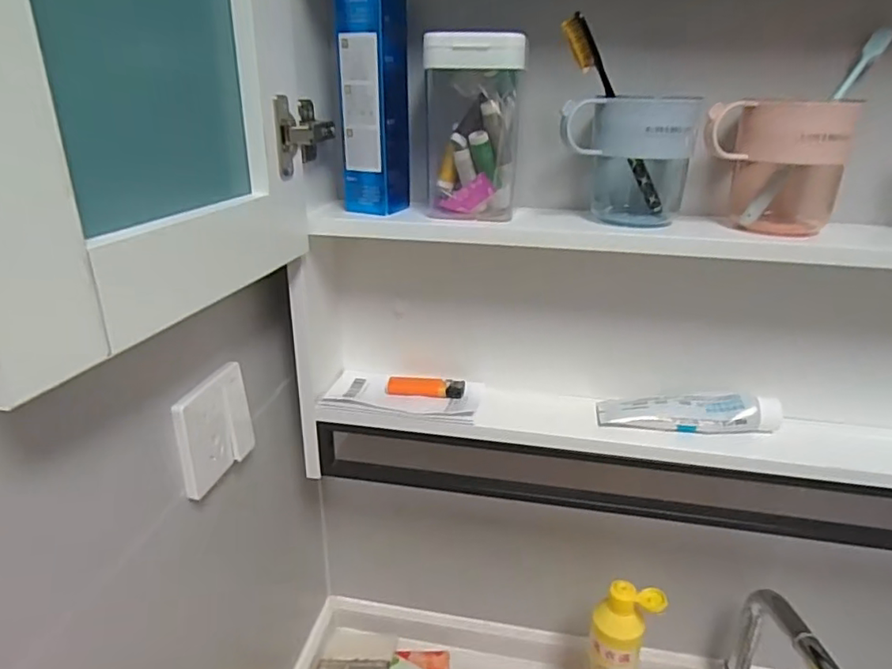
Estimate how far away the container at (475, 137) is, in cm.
49.9
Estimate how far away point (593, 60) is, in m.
0.478
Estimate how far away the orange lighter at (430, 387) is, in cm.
61.9
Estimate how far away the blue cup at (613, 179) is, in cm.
49.9
